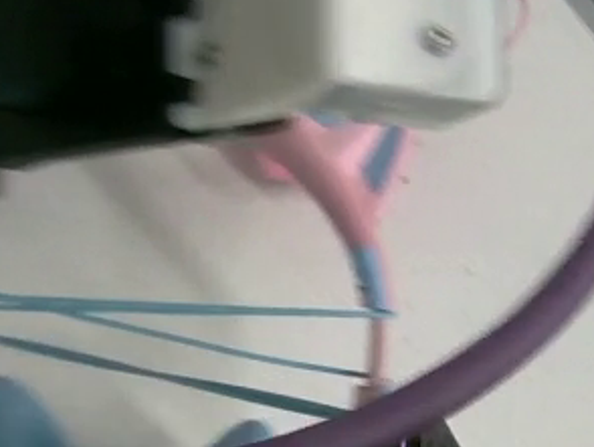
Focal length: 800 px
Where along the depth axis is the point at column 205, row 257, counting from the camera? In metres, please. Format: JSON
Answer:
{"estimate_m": 0.434}
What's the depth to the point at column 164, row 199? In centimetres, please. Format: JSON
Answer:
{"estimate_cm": 43.5}
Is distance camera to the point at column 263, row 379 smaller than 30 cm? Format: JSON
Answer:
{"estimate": false}
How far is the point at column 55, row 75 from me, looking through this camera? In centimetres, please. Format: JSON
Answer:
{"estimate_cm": 18.8}
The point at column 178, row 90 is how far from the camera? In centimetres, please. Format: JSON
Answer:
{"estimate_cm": 19.1}
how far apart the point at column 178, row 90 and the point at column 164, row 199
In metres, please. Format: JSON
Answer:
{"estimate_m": 0.249}
